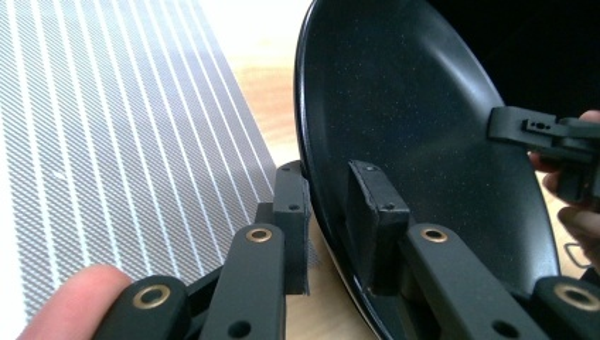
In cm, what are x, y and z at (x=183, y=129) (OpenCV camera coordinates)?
(-8.1, -2.8, 21.4)

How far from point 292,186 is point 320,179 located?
0.015 metres

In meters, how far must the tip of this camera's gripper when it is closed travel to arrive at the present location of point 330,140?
0.030

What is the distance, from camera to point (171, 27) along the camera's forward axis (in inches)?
10.13

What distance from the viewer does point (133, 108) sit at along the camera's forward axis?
204 millimetres

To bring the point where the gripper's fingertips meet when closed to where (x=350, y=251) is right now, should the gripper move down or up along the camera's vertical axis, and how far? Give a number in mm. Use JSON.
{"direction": "down", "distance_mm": 19}

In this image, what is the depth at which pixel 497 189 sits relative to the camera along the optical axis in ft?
0.693

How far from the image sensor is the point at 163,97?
0.220 m

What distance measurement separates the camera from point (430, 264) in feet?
0.200

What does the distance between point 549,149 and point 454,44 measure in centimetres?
10.9

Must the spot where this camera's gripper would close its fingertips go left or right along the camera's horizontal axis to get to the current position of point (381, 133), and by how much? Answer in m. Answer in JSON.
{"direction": "right", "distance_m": 0.036}

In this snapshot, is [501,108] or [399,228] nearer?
[399,228]

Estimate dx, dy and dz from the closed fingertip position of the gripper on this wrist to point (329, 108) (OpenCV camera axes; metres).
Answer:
(0.004, -0.035, 0.032)

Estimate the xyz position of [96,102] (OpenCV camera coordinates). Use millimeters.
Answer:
(-129, -43, 195)

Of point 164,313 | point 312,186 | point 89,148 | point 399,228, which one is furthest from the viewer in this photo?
point 89,148

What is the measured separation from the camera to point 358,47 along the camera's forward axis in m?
0.176

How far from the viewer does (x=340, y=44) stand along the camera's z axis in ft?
0.542

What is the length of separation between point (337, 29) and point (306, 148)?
9.6 cm

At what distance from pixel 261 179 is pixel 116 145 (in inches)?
3.72

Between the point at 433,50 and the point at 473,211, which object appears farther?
the point at 433,50

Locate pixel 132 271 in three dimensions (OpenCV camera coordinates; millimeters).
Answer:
(-86, 53, 158)

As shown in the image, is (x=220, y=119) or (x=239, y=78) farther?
(x=239, y=78)

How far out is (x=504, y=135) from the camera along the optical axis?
0.728ft

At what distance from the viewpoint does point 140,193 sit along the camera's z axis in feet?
0.589

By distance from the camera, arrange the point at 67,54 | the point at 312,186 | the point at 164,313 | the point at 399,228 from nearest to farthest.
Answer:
the point at 164,313
the point at 399,228
the point at 312,186
the point at 67,54

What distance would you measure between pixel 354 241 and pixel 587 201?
0.883 ft

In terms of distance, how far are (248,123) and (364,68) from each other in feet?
0.345
